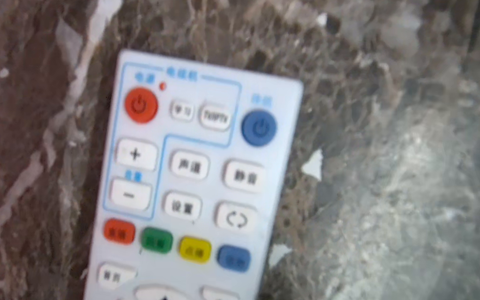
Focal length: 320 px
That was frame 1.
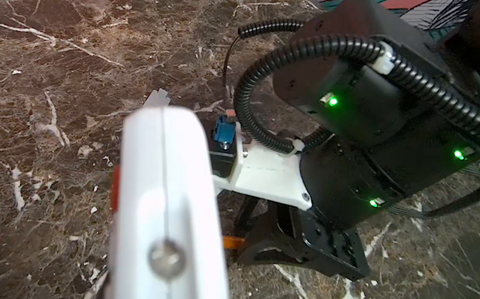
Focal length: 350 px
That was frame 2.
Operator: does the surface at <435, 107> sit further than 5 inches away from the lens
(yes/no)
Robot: Yes
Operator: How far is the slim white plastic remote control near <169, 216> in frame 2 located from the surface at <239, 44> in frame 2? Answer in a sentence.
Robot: A straight line from the slim white plastic remote control near <169, 216> in frame 2 to the surface at <239, 44> in frame 2 would be 20.5 inches long.
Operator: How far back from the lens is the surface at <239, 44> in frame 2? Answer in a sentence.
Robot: The scene depth at the surface at <239, 44> in frame 2 is 22.1 inches.
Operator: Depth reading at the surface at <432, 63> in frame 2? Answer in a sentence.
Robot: The range from the camera to the surface at <432, 63> in frame 2 is 7.8 inches.
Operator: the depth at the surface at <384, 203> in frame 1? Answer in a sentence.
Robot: The surface at <384, 203> in frame 1 has a depth from the camera of 4.1 inches.
